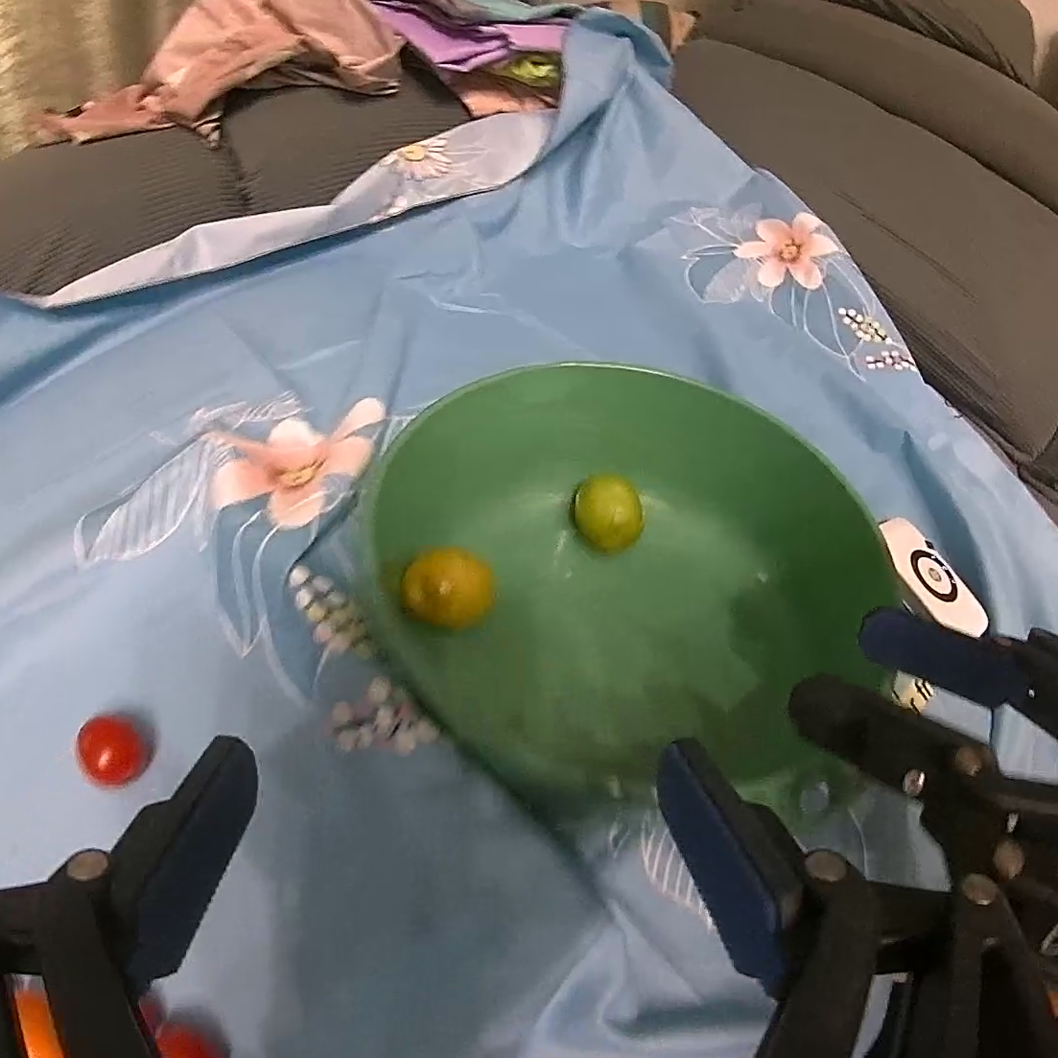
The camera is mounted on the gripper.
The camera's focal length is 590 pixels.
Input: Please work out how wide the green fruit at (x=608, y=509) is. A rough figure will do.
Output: ~3 centimetres
